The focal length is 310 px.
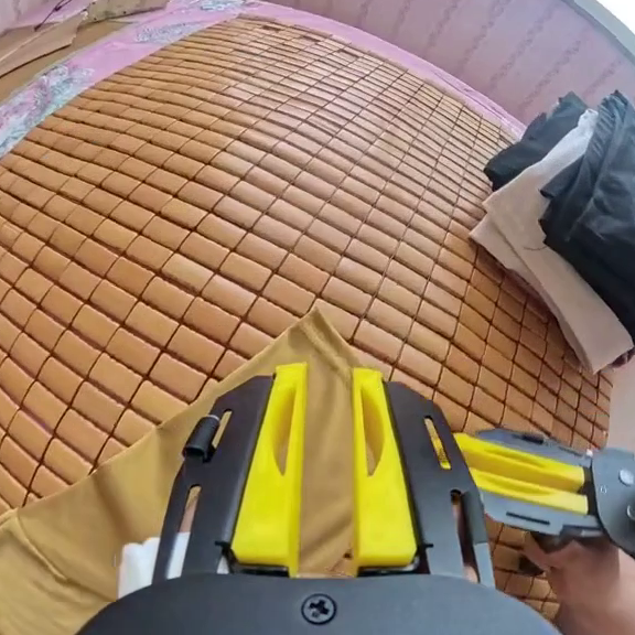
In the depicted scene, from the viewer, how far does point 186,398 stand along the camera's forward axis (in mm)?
197

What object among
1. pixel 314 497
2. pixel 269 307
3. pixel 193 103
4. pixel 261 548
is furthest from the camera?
pixel 193 103

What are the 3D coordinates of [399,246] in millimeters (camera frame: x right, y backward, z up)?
(77, -289, 69)

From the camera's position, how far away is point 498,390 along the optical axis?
0.251m

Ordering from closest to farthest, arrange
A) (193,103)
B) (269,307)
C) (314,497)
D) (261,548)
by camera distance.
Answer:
(261,548) → (314,497) → (269,307) → (193,103)

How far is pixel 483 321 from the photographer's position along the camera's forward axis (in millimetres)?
278

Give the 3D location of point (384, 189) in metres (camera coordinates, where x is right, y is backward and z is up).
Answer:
(0.069, -0.318, 0.139)

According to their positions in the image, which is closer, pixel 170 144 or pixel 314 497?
pixel 314 497

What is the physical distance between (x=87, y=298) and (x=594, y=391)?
1.785 ft

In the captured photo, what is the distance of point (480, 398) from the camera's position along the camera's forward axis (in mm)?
244

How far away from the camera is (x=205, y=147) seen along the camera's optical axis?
0.293 metres

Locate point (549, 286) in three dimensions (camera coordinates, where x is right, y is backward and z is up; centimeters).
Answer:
(24.4, -27.6, 4.2)

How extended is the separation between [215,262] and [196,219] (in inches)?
1.93

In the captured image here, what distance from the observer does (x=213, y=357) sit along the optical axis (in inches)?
8.34

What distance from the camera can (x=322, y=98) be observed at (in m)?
0.372

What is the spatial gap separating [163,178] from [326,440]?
0.277 meters

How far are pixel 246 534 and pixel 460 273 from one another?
0.301 meters

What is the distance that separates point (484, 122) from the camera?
0.467m

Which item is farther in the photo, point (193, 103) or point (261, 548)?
point (193, 103)

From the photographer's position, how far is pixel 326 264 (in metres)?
0.263

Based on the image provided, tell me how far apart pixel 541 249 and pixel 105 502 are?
43.2cm

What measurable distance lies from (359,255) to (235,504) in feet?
0.786

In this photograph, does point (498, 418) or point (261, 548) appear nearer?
point (261, 548)
